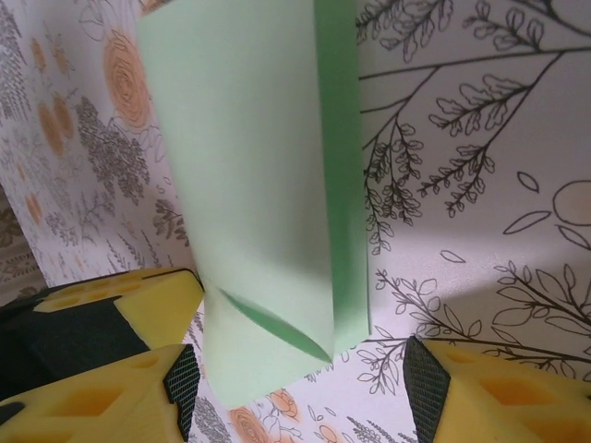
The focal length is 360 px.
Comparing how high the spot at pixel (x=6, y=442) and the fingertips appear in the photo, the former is lower.
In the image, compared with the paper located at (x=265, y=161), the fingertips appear lower.
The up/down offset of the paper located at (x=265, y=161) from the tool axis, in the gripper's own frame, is 44 mm up.
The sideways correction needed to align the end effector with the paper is 10 mm left.
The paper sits 101 mm from the camera.
